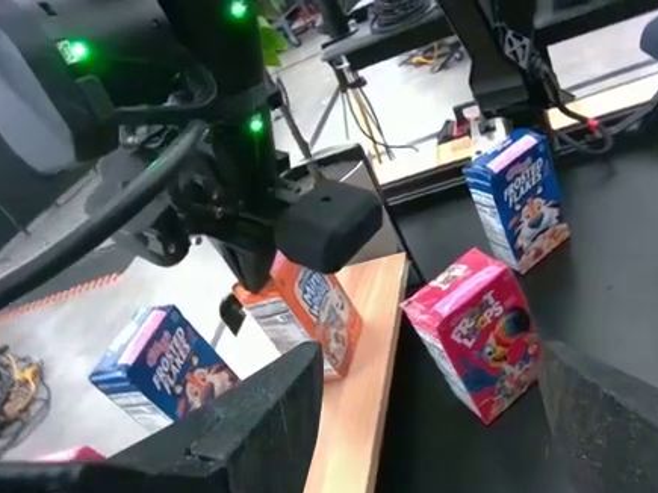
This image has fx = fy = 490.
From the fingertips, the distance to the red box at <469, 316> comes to 9.3 inches.
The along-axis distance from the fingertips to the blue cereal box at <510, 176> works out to 14.0 inches.
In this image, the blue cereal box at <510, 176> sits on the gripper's right.
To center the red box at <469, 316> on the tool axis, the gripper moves 1.8 inches to the right and 3.4 inches down.
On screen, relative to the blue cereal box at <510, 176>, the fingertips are lower.
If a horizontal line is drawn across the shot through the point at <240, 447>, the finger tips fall above it.
